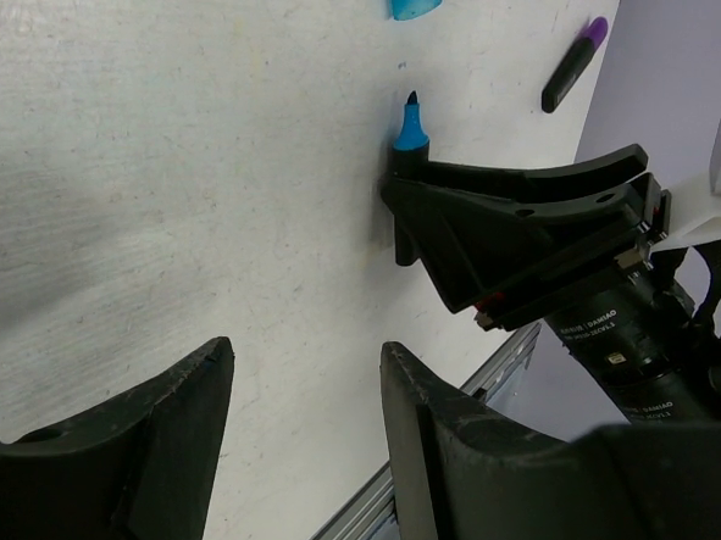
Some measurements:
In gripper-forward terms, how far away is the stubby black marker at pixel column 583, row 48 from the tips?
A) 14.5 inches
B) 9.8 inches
A
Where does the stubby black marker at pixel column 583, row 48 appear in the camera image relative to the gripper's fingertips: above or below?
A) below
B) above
B
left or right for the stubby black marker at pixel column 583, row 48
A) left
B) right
B
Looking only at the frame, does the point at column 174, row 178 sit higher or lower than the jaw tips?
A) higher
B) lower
A
